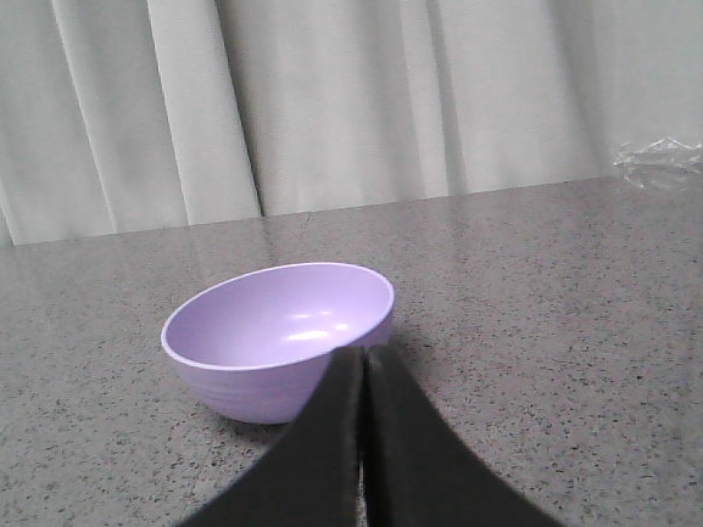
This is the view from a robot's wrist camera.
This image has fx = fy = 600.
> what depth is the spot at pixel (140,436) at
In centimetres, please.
approximately 35.4 centimetres
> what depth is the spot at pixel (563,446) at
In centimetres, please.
approximately 29.5 centimetres
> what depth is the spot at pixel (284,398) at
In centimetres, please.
approximately 30.1 centimetres
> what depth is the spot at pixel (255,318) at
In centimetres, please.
approximately 40.1 centimetres
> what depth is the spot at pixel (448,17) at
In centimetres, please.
approximately 69.0 centimetres
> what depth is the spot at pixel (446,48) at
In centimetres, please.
approximately 70.1 centimetres
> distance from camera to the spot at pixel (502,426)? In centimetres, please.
approximately 31.5 centimetres
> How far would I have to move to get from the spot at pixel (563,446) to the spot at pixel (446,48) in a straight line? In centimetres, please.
approximately 53.2 centimetres
